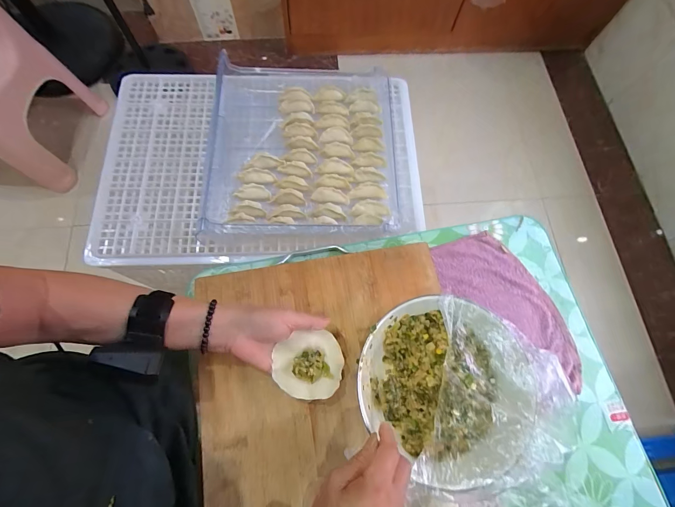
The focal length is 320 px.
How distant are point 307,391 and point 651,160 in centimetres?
148.9

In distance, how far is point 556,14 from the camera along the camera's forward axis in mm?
1190

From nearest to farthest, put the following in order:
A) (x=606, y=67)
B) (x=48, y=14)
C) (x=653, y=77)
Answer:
(x=48, y=14), (x=653, y=77), (x=606, y=67)

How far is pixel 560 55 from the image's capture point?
1.349 metres

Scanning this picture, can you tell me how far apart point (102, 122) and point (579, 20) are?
1.793 m

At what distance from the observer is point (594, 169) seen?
1.209m

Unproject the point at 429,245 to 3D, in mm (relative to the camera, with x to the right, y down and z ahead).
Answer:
(152, -13, 524)

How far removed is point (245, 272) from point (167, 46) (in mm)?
1196

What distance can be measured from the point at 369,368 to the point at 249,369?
0.161 metres

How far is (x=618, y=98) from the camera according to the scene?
121.9cm

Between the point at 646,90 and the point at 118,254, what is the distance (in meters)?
1.719

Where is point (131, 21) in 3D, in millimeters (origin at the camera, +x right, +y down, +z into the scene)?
(-721, -813, 1112)

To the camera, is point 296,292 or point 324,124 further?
point 324,124

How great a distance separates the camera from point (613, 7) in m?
1.174

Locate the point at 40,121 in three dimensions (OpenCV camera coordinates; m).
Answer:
(-1.005, -0.448, 1.073)

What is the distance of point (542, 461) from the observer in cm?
32.2

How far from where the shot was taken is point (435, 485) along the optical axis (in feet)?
1.071

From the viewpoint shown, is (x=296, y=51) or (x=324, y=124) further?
(x=296, y=51)

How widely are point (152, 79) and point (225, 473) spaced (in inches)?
30.88

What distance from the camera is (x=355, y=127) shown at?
2.256 ft

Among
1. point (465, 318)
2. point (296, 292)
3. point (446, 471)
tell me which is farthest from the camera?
point (296, 292)

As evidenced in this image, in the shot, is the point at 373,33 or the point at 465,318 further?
the point at 373,33

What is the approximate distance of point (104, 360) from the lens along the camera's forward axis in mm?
301
